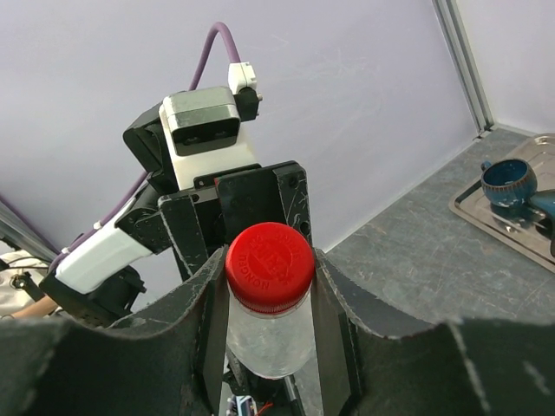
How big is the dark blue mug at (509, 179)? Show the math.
Physical size ≈ 9.2 cm
Edge pixels: (509, 159), (509, 207)
Size in pixels = 207 - 159 = 48 px
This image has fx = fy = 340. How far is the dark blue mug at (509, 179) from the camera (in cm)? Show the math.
Depth = focal length * physical size / size in pixels = 340 * 9.2 / 48 = 65.2 cm
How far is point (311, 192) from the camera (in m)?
0.86
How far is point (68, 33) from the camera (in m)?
0.60
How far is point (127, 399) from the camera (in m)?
0.05
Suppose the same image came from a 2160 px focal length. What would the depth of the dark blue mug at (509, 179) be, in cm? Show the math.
Depth = focal length * physical size / size in pixels = 2160 * 9.2 / 48 = 414.0 cm
